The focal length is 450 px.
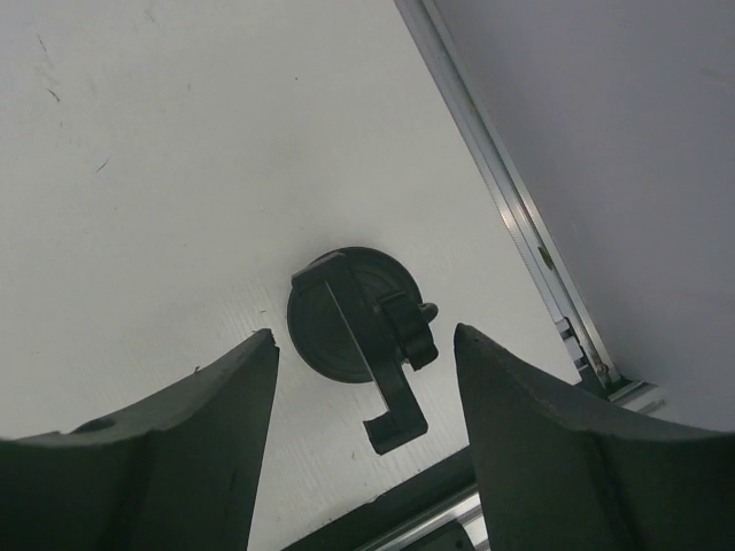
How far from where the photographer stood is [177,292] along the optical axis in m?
0.361

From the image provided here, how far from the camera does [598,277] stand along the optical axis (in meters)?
0.396

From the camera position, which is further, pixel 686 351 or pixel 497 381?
pixel 686 351

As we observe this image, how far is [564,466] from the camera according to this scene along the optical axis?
66 millimetres

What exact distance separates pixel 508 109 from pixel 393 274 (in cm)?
18.8

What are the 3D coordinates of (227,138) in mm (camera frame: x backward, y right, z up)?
(-369, -117, 119)

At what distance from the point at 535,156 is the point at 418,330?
29.3 centimetres

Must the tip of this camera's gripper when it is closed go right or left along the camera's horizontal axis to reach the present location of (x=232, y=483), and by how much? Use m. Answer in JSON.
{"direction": "left", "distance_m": 0.029}

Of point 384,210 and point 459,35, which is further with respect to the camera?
point 459,35

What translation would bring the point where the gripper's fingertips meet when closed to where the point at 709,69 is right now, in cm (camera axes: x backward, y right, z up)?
(-8.5, 18.1, 13.0)

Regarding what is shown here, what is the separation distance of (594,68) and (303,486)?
1.242ft

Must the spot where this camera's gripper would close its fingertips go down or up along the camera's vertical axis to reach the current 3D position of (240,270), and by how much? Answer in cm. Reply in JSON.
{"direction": "up", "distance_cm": 2.7}

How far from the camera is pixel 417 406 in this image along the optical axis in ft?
0.558

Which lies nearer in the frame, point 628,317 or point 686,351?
point 686,351

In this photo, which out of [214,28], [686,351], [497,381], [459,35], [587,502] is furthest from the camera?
[459,35]

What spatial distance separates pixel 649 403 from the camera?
1.297 feet

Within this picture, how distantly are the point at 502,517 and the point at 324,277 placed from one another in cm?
9.9

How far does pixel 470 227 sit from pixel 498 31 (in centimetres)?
16.4

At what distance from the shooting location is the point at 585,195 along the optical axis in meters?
0.366

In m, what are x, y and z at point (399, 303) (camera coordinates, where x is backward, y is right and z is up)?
(-0.173, 0.012, -0.008)

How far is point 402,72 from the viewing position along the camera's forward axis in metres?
0.386

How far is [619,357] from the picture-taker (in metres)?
0.417

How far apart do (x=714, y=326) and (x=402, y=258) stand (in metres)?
0.230

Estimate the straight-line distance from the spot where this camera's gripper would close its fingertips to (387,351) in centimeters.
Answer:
2.3

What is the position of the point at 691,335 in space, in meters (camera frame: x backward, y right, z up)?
(-0.333, 0.243, -0.041)

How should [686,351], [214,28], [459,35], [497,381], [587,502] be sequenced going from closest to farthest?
[587,502] < [497,381] < [686,351] < [214,28] < [459,35]

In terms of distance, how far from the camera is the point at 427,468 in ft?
1.238
